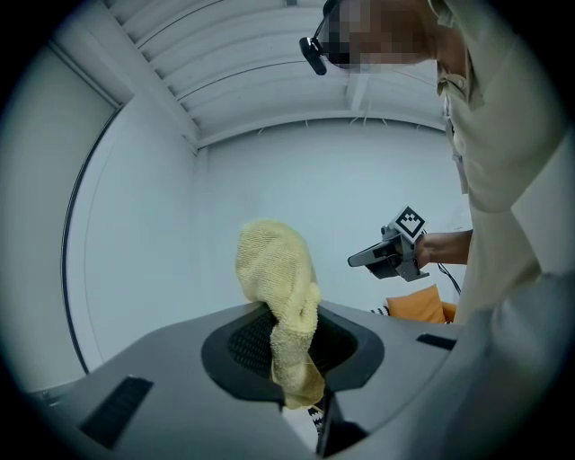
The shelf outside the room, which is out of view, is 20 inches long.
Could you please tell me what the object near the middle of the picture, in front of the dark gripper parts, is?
It is a yellow cloth with a textured surface.

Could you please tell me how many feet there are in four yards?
12 feet.

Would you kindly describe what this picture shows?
A fisheye view from a gripper shows a yellow cloth in front of dark gripper parts, with a person in pale clothing on the right holding a grey device with a square marker, in a white room with something orange in the background.

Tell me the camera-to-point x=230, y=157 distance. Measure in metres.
1.38 metres

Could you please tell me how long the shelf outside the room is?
The shelf outside the room is 20 inches long.

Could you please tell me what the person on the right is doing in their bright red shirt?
The person's shirt is actually a pale beige or cream colour rather than bright red, and they are holding a grey device with a black-and-white marker on it.

